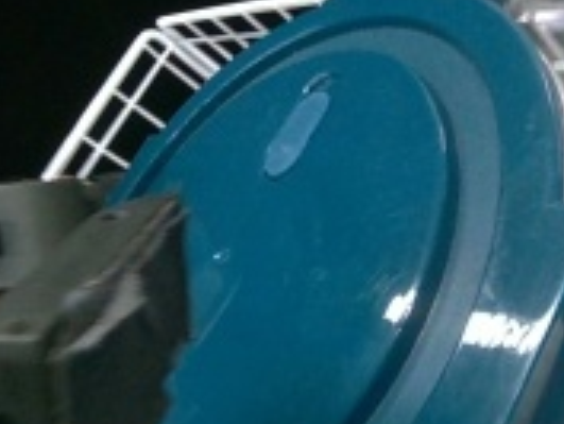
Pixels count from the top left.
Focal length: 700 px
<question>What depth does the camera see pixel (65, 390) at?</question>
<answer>6.8 cm.</answer>
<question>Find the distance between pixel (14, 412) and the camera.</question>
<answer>7.0 cm.</answer>
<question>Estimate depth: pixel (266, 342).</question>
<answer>13.3 cm.</answer>
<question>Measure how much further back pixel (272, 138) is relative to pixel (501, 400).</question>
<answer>8.5 cm.</answer>
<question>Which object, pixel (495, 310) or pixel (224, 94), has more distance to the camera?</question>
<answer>Pixel (224, 94).</answer>
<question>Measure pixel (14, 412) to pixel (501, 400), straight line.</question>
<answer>5.6 cm.</answer>
